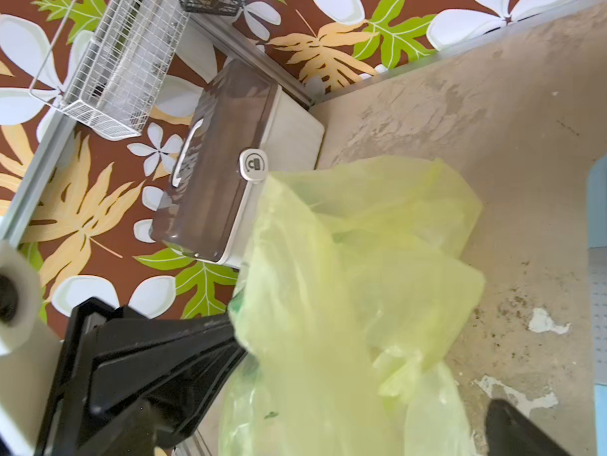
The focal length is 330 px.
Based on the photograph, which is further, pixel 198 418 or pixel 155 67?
pixel 155 67

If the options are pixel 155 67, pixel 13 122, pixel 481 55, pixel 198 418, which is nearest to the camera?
pixel 198 418

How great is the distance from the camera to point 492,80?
42.0cm

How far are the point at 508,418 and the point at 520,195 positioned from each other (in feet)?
1.067

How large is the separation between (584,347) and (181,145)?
0.665m

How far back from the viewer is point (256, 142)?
588 millimetres

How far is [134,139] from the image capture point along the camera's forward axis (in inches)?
25.87

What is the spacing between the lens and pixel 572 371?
0.264 meters

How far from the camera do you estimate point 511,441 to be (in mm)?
80

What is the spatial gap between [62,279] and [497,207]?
69.4cm

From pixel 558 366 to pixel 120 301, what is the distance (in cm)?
69.0

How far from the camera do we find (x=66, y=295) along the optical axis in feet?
2.015

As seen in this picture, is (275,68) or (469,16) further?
(275,68)

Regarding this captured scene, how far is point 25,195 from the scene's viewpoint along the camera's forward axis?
0.545 metres

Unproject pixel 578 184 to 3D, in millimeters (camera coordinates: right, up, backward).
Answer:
(260, 38, -305)

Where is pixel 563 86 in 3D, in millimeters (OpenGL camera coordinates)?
(279, 141, -347)

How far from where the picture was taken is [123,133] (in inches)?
21.41

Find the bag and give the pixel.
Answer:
[348,263]
